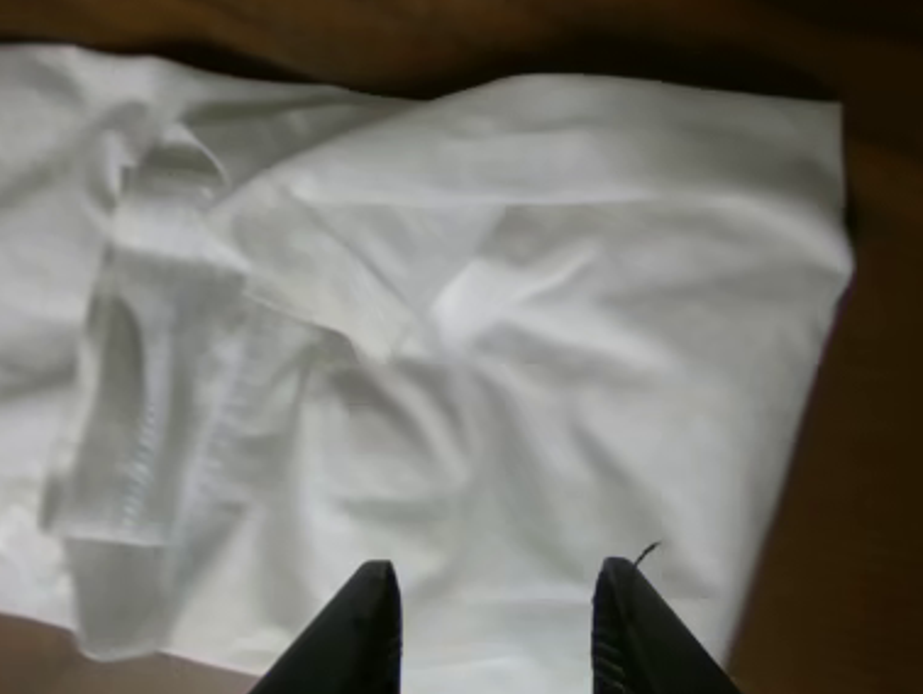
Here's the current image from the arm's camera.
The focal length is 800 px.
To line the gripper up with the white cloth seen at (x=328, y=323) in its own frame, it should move 0.050 metres left and 0.022 metres down.
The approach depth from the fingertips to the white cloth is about 0.138 metres.
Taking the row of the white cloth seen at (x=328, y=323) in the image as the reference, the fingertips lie below it.
